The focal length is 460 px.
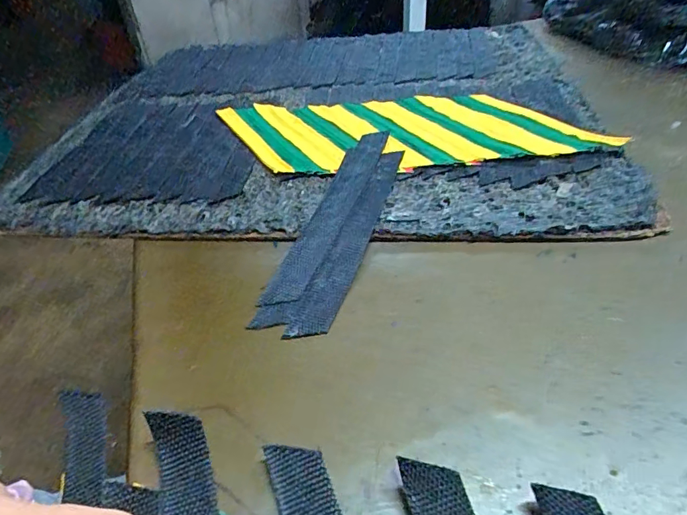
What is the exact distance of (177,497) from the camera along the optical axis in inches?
8.39

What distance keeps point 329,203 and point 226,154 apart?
0.498ft

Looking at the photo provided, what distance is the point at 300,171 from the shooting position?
0.41 metres

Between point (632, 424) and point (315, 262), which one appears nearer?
point (632, 424)

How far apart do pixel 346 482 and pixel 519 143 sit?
0.34 meters

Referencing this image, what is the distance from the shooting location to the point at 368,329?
28.7 centimetres

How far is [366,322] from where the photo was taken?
0.29 m

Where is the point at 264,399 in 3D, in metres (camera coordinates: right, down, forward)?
(-0.043, 0.078, 0.254)

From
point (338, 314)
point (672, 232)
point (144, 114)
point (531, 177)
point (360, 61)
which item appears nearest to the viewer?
point (338, 314)

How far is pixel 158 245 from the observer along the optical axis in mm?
366

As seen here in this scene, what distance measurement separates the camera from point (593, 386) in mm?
247

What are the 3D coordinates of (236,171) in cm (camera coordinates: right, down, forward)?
(-10.0, -8.1, 43.4)

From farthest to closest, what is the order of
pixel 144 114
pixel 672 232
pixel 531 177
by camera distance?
pixel 144 114, pixel 531 177, pixel 672 232

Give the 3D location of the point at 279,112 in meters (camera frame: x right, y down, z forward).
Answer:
(-0.071, -0.162, 0.515)

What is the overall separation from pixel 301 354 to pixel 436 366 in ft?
0.26

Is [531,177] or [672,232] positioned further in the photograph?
[531,177]

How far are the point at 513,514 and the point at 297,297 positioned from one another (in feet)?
0.57

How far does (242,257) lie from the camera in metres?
0.35

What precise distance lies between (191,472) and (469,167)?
0.31 m

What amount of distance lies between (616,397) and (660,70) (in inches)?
21.32

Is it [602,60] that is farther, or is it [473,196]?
[602,60]

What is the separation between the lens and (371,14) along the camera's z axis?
1914 mm

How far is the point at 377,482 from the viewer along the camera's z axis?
0.22 metres
